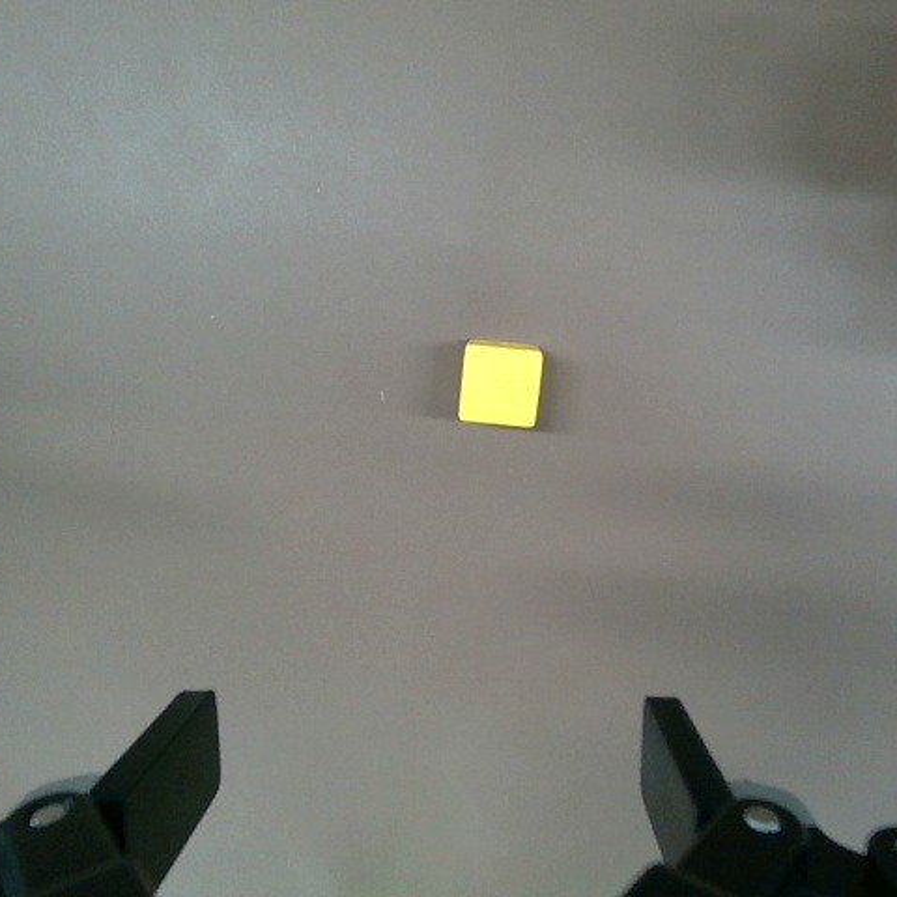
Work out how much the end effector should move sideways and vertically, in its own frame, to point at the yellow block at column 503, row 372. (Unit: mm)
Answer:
25 millimetres right / 75 millimetres up
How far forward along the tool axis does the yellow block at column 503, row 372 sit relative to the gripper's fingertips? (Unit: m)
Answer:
0.305 metres
